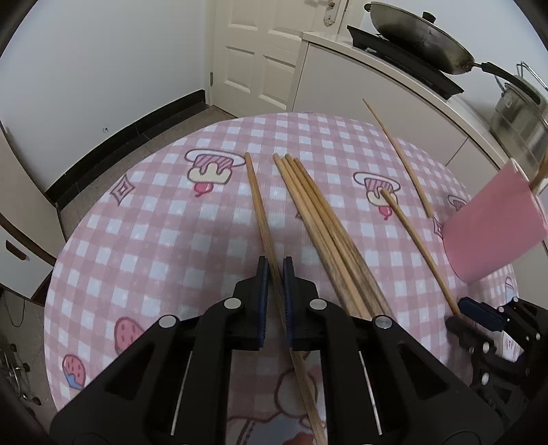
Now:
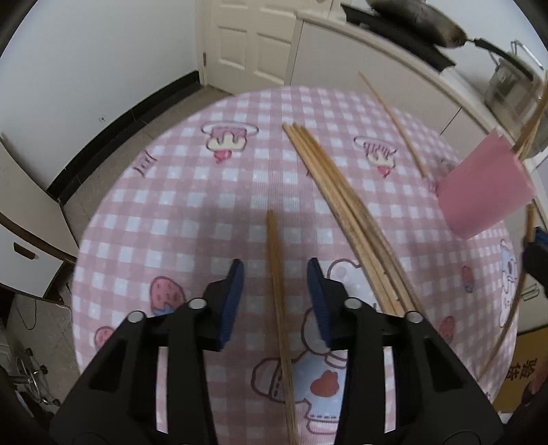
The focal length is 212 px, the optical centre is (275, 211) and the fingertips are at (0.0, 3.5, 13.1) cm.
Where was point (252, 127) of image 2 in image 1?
[240, 157]
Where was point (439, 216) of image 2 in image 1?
[444, 261]
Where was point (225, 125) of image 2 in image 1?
[211, 154]
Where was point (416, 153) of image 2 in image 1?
[421, 190]
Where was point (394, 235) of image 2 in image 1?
[393, 287]
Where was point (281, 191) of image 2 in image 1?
[264, 236]
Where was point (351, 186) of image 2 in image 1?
[346, 231]
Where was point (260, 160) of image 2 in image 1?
[244, 197]
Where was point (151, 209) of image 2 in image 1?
[122, 242]
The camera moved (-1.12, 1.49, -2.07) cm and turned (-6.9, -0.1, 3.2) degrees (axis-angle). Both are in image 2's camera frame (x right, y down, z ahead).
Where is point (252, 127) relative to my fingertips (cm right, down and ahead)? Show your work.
Same point in image 1: (240, 157)
Lens distortion: small
With the camera's turn undone = (240, 157) rotated by (6.9, 0.1, -3.2) degrees = (235, 131)
Disparity in x = 235 − 252 = -17 px
Pixels from centre = 235 − 275 = -40 px
Depth = (focal length × move right − pixels from centre × move ahead) ÷ disparity = (212 × (-1.12) − (-40) × (-2.07)) ÷ (-17) = (-237.44 − 82.8) ÷ (-17) = -320.24 ÷ (-17) = 18.8 cm
Right of the camera ≈ -2.2 cm
Down from the camera ≈ -7.9 cm
From the fingertips = (right, down, depth) − fingertips = (-2.2, -7.9, 18.8) − (0.0, 3.5, 13.1) = (-2.2, -11.4, 5.7) cm
Between the fingers? no
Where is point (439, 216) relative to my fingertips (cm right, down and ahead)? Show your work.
Same point in image 1: (444, 261)
Lens distortion: too large to triangulate
Estimated depth ≈ 17.4 cm
Right of the camera ≈ 17.3 cm
Down from the camera ≈ 0.6 cm
From the fingertips = (right, down, depth) − fingertips = (17.3, 0.6, 17.4) − (0.0, 3.5, 13.1) = (17.3, -2.9, 4.3) cm
Between the fingers? no
